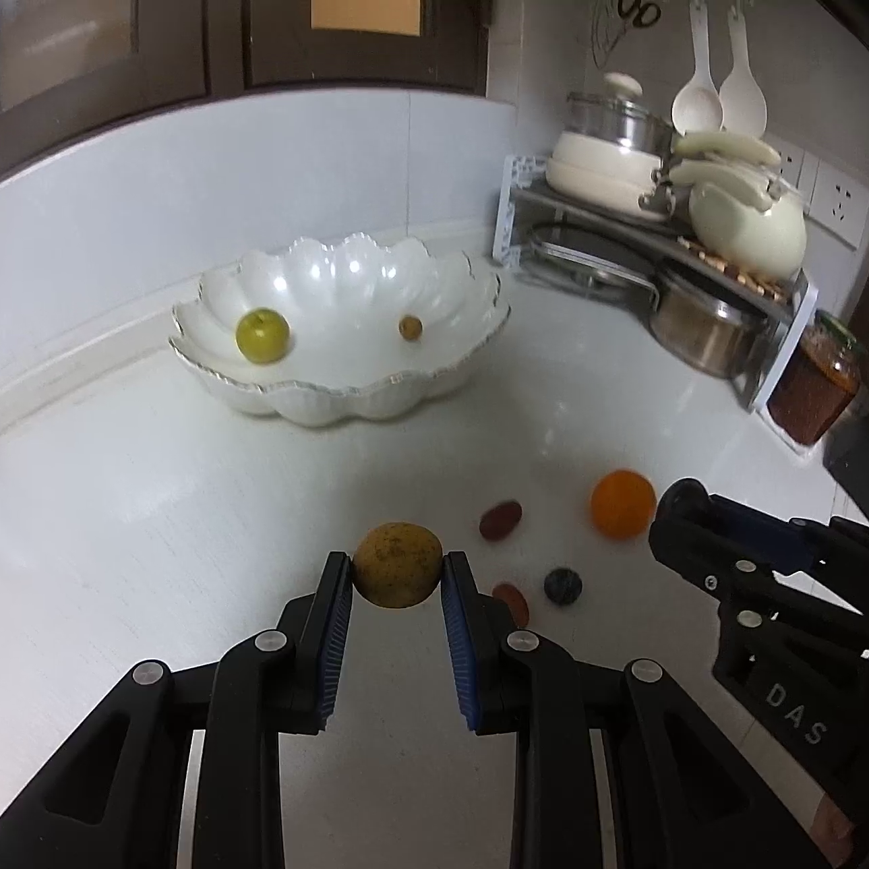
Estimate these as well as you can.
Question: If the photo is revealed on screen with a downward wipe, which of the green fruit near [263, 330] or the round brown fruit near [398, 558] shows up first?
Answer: The green fruit

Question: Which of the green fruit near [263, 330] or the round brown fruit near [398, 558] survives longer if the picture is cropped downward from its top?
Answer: The round brown fruit

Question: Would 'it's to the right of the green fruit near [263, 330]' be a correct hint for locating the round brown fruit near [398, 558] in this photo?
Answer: Yes

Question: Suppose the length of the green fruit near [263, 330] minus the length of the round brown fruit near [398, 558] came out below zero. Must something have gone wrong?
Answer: Yes

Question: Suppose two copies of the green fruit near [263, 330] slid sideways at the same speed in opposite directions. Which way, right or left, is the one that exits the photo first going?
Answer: Left

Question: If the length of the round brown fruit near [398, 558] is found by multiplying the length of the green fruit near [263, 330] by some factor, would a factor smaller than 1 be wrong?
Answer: No

